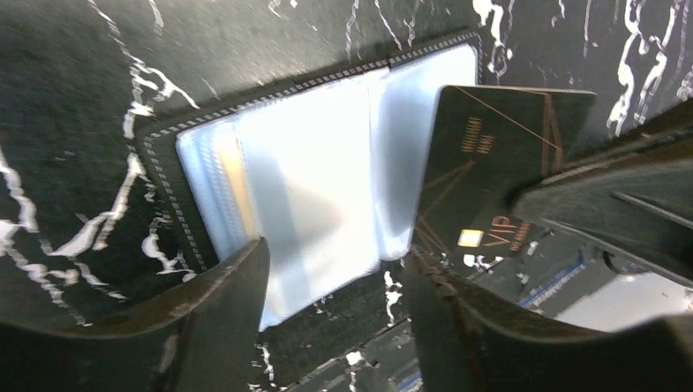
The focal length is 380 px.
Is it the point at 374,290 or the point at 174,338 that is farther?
the point at 374,290

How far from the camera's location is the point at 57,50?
0.105 meters

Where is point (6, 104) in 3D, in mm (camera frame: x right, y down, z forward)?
(-95, -25, 104)

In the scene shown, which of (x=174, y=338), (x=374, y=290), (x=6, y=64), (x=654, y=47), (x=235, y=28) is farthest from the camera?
(x=654, y=47)

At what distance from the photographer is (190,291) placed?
9.1cm

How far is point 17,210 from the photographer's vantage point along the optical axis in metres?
0.114

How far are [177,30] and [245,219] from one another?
2.64 inches

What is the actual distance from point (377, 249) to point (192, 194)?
93 millimetres

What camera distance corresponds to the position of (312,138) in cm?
14.6

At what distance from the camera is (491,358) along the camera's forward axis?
62 millimetres

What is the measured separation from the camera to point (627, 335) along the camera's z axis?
0.125 ft

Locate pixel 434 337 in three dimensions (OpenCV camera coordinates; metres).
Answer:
(0.023, 0.037, 0.099)

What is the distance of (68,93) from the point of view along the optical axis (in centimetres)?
11.0

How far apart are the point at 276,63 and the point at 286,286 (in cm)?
9.2

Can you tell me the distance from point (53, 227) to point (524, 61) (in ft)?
0.748

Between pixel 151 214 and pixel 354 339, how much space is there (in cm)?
14.2

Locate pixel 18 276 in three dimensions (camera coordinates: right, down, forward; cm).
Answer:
(-10.7, 2.6, 12.1)

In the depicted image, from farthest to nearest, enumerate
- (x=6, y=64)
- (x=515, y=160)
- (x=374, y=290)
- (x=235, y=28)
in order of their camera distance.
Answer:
(x=374, y=290)
(x=515, y=160)
(x=235, y=28)
(x=6, y=64)

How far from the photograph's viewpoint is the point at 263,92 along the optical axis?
0.139 metres

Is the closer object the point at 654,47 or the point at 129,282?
the point at 129,282

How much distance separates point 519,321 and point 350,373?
0.193m

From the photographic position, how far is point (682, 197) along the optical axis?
143 millimetres

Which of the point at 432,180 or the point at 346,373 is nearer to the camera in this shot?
the point at 432,180
